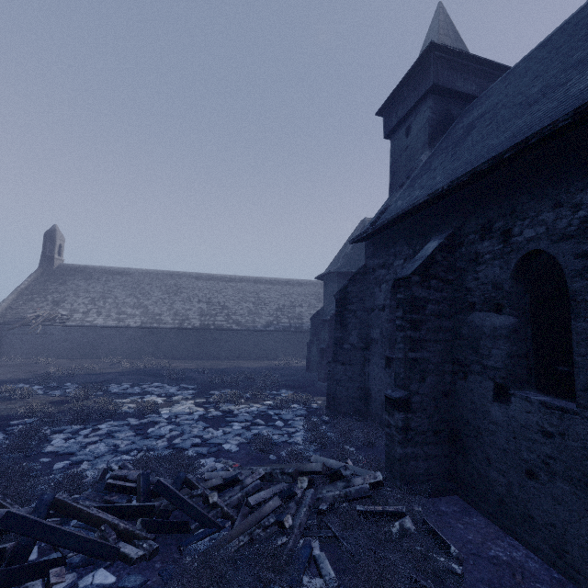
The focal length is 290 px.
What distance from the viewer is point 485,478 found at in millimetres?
6078

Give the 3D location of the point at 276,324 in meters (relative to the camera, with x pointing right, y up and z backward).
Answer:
(-1.83, -3.15, -30.05)

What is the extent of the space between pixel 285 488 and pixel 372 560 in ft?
7.25

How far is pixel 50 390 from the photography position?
1482 cm

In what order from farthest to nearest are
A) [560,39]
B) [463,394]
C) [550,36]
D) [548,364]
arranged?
[550,36], [560,39], [463,394], [548,364]

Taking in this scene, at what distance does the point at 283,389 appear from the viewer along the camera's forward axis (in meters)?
16.7

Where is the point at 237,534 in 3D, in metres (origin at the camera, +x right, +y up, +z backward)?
(-0.95, -4.05, -4.96)

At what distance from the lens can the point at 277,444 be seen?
916 centimetres

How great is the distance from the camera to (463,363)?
681 cm

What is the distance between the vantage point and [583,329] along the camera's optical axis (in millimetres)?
4570

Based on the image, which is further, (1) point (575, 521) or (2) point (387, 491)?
(2) point (387, 491)

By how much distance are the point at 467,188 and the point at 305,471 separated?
24.8ft

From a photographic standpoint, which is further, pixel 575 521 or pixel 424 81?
pixel 424 81

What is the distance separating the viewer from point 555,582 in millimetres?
4527

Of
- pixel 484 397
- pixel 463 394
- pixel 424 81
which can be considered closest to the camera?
pixel 484 397

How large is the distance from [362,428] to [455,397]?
12.8 ft

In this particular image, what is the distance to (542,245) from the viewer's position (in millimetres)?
5250

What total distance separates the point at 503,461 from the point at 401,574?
3093mm

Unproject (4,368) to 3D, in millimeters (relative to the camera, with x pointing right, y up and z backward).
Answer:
(-19549, -5050, -19828)

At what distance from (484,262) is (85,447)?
11461 mm

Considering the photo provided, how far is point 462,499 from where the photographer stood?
6605 millimetres

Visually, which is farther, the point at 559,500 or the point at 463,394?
the point at 463,394

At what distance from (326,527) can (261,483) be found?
5.11 ft
